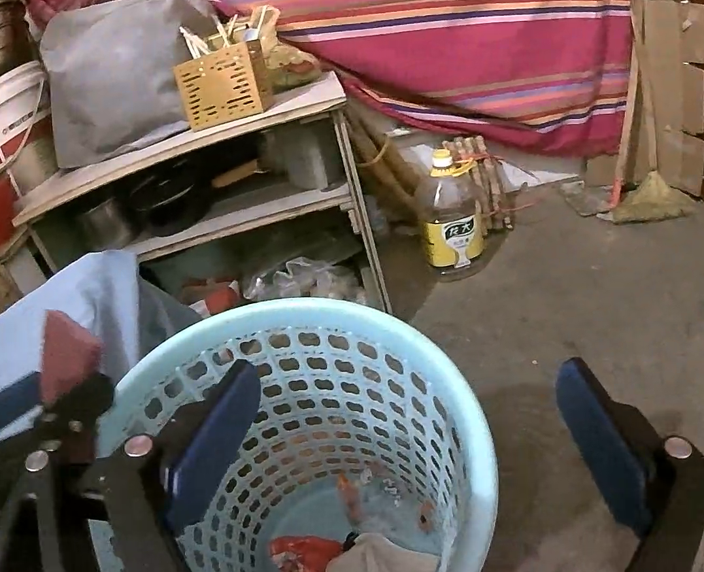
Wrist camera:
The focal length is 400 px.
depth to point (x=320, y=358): 12 inches
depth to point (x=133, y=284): 18 inches
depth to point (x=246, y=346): 12 inches
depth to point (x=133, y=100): 26 inches
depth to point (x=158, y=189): 31 inches
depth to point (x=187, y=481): 3 inches
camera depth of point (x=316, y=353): 12 inches
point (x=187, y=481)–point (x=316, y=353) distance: 9 inches
